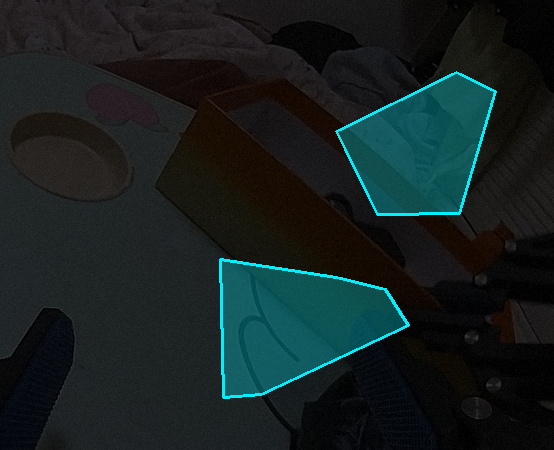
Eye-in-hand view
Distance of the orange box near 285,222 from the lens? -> 24 cm
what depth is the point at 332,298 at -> 24 cm
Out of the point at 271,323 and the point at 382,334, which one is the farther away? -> The point at 271,323
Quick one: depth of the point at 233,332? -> 22 cm
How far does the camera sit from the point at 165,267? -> 22 cm
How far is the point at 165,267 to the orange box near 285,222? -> 7 cm
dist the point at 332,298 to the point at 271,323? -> 4 cm
